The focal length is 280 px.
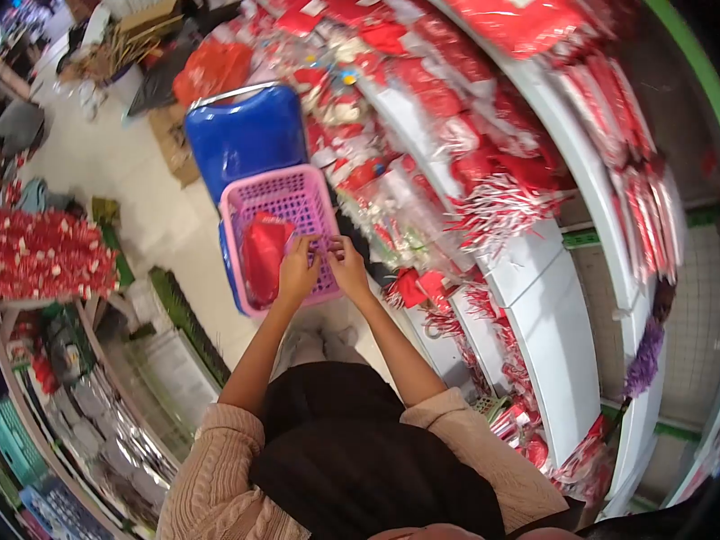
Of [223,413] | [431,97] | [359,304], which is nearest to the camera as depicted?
[223,413]

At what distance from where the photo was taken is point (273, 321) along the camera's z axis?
45.1 centimetres

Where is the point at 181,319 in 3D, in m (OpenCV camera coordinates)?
(-0.882, 0.248, 1.152)

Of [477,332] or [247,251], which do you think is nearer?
[247,251]

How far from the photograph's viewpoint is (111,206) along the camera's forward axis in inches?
41.66

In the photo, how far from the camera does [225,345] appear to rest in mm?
1244

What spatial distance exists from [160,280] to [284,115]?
105.0 centimetres

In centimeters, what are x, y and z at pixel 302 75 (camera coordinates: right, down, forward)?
(-15.6, -56.7, 64.9)

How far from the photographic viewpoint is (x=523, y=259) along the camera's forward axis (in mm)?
680

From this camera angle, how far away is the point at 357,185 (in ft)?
3.532

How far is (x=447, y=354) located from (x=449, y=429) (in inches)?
44.33

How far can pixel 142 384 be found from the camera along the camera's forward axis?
80.8cm

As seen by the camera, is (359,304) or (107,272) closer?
(359,304)

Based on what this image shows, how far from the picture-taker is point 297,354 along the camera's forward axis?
2.776 ft

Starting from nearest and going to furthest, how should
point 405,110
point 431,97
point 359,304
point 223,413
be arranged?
point 223,413 < point 359,304 < point 431,97 < point 405,110

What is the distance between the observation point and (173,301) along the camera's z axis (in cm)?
115.1

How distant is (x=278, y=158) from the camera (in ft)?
2.560

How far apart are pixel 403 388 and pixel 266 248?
598 mm

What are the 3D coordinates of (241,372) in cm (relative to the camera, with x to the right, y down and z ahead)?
(-19.1, 16.7, 39.9)

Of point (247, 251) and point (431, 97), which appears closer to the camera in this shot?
point (431, 97)

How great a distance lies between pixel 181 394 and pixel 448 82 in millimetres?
1570

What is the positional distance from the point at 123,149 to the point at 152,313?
101.7cm

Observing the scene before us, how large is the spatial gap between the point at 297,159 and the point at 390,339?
24.30 inches
